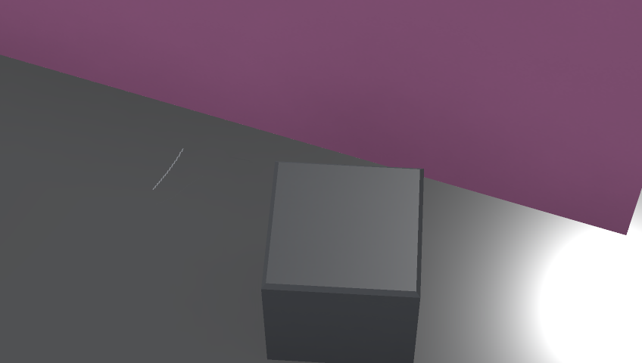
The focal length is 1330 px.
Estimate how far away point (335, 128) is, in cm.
37.9
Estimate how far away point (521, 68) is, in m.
0.33
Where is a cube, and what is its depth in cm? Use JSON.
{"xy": [343, 263], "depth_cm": 32.1}
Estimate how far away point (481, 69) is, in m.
0.34
